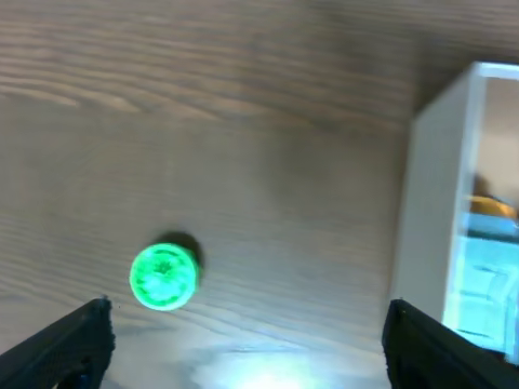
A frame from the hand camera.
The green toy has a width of 5.3 cm.
